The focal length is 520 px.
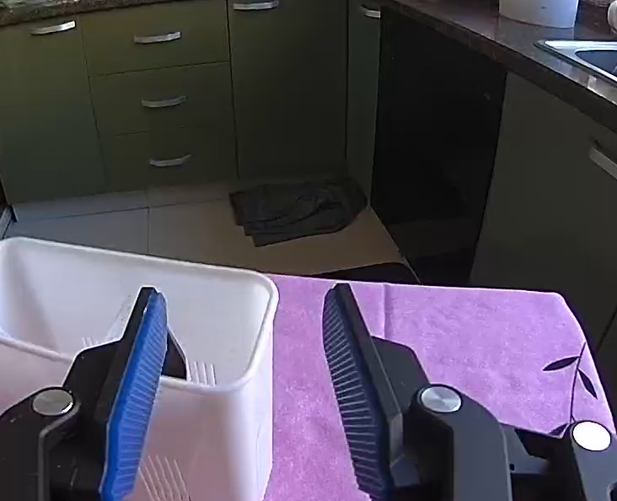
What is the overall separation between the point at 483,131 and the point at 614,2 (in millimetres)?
477

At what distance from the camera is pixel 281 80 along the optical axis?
167.9 cm

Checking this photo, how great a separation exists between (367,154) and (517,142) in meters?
0.87

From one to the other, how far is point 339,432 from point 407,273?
1.26 m

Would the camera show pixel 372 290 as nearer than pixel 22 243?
No

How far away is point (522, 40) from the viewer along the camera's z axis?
2.871 ft

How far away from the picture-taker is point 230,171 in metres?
1.85

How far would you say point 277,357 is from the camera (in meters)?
0.38

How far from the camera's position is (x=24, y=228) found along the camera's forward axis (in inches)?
67.16

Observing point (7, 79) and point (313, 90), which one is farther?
point (313, 90)

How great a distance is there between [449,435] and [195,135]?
1.75 m

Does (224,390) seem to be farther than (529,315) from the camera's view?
No

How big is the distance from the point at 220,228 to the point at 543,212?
1178 millimetres

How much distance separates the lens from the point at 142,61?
1.52m

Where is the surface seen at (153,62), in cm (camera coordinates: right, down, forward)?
(-49.0, -59.6, 153.0)

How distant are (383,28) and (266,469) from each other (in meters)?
1.32

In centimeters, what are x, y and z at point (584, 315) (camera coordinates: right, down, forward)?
(45.2, 11.8, 76.1)

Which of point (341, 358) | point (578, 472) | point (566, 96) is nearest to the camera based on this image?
point (578, 472)

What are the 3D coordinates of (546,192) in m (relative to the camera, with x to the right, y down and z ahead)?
(0.409, -0.086, 0.818)

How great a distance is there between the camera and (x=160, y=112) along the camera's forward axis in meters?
1.64

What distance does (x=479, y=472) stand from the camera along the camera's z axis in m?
0.07

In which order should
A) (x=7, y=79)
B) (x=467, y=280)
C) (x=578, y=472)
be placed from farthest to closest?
(x=7, y=79)
(x=467, y=280)
(x=578, y=472)

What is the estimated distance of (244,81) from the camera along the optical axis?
165.1 cm
